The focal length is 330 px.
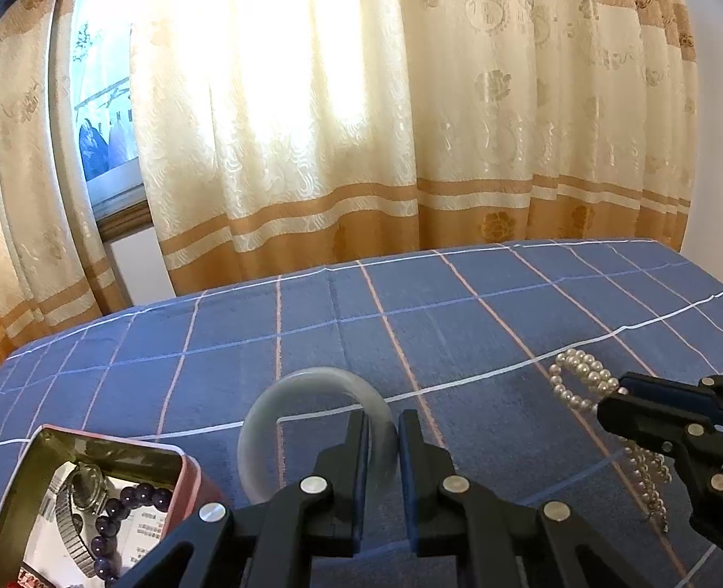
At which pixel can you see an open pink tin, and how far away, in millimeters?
[188, 475], 110 millimeters

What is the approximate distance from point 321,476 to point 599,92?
3.580 feet

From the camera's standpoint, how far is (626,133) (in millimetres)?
698

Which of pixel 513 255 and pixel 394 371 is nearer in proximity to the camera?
pixel 394 371

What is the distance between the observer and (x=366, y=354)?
0.236 meters

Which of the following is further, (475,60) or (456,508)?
(475,60)

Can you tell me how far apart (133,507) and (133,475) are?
2.1 centimetres

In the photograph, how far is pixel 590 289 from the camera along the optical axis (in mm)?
286

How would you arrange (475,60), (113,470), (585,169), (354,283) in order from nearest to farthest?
(113,470) → (354,283) → (475,60) → (585,169)

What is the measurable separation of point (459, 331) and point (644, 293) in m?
0.246

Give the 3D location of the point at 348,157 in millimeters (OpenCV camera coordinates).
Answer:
(-30, -295, 673)

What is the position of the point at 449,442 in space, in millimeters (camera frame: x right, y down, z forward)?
(48, 81, 164)

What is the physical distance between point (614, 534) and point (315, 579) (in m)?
0.146

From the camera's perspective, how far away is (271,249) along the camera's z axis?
0.644m

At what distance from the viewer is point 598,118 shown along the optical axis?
0.667m

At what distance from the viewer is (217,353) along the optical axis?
9.95 inches

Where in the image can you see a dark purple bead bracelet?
(112, 518)

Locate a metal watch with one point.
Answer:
[81, 492]

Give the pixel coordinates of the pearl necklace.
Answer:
(582, 378)

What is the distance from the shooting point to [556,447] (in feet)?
0.481

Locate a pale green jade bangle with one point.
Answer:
[290, 388]

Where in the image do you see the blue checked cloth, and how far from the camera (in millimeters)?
(484, 308), 271 millimeters

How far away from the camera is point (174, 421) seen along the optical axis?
0.624 feet
